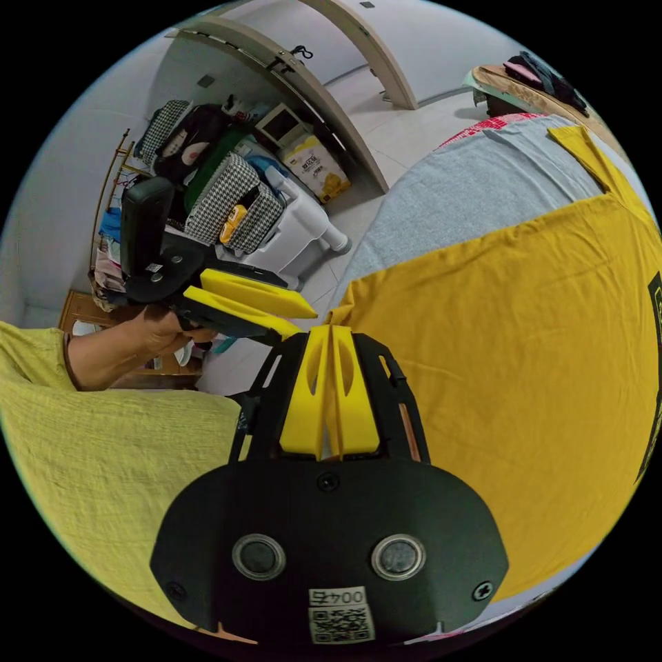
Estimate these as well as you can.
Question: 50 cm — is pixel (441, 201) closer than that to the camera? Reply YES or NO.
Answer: YES

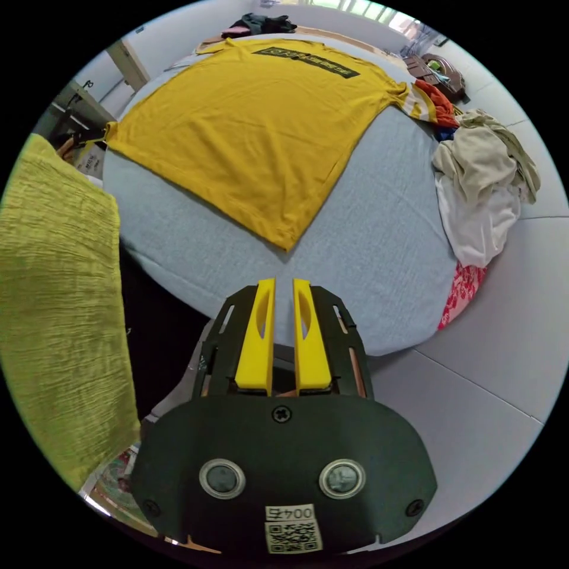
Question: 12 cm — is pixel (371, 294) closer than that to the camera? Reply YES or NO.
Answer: NO

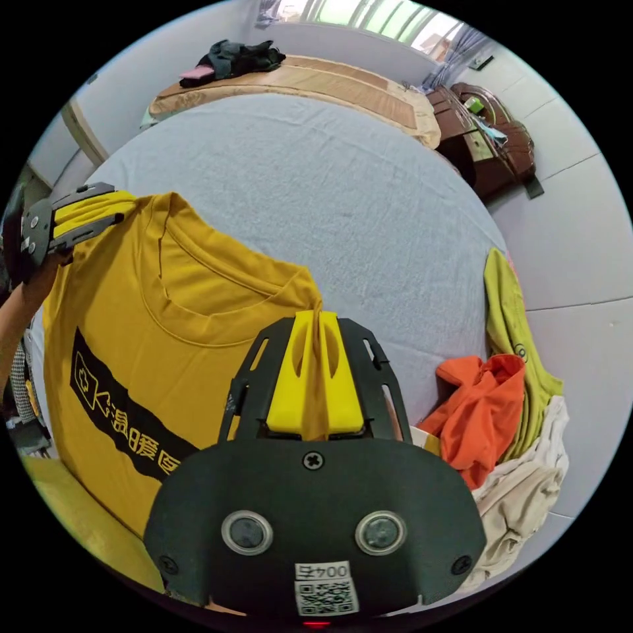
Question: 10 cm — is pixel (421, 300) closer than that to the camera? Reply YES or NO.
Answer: NO

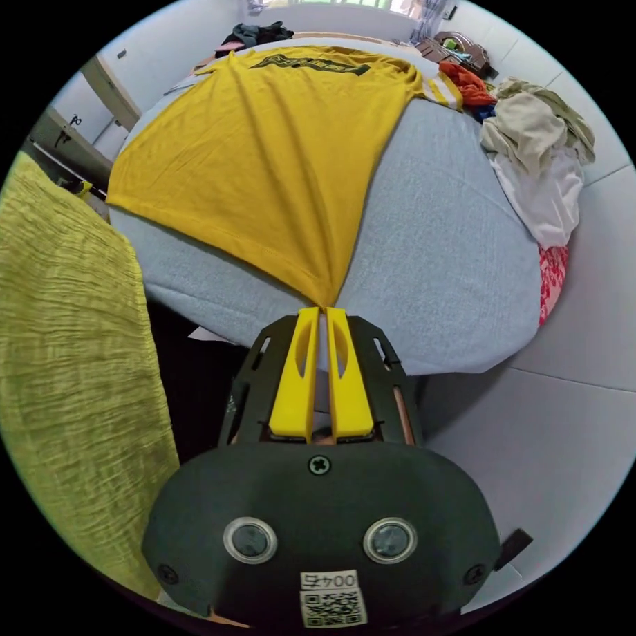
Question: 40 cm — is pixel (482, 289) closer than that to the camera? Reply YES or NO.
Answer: YES

